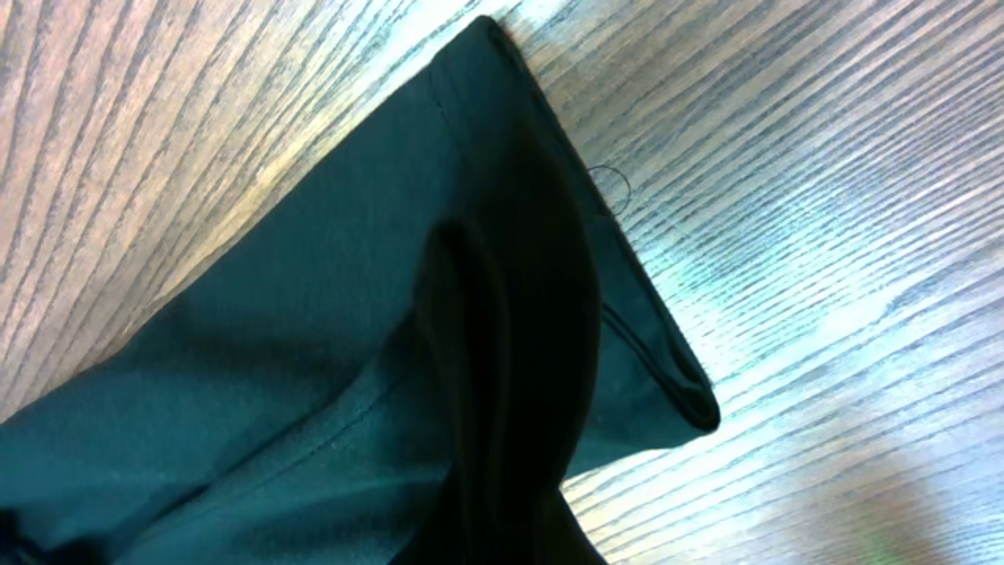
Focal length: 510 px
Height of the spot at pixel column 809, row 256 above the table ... 0.0 inches
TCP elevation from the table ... 3.7 inches
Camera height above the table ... 6.2 inches
